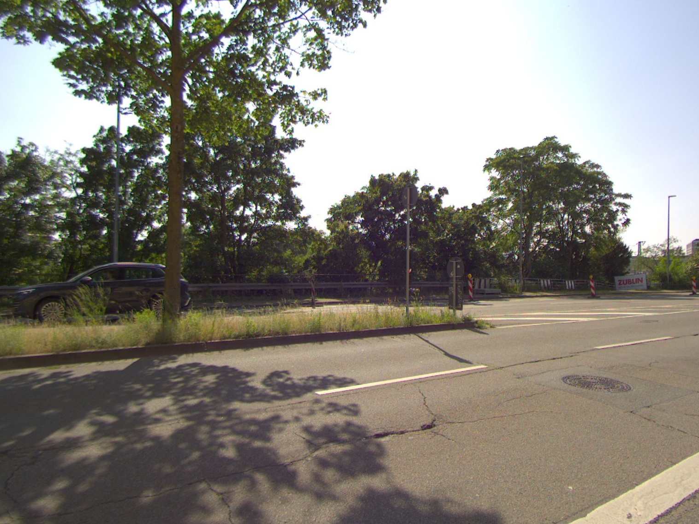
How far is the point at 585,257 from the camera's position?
47.4 metres

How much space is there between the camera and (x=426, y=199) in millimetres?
28591

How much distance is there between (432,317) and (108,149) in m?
16.9

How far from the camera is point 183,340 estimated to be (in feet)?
24.6

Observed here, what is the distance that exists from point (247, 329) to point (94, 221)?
15.3 metres

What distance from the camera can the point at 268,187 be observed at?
27641 millimetres

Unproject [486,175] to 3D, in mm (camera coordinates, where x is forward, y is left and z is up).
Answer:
(42517, -12988, 7909)

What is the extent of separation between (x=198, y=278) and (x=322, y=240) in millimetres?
14593

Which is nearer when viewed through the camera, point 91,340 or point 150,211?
point 91,340

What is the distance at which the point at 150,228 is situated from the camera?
21364 mm

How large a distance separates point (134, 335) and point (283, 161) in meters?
19.1

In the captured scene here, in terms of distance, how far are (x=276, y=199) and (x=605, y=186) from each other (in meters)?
35.3

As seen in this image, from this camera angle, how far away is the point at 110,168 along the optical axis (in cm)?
2010

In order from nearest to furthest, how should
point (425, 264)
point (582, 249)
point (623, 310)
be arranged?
point (623, 310) < point (425, 264) < point (582, 249)

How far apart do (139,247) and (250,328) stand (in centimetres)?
1556

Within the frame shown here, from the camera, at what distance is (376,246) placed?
91.3ft

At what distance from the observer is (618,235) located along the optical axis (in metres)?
52.2

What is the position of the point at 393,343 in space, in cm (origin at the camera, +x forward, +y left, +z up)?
(793, -78, -137)

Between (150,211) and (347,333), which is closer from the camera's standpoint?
(347,333)

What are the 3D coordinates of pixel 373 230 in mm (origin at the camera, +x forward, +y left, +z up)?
(28692, -1557, 1931)

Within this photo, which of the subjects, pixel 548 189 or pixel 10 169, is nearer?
pixel 10 169

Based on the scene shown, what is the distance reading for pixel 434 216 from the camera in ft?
96.4

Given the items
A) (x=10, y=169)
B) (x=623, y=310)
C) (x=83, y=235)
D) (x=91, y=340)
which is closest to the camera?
(x=91, y=340)
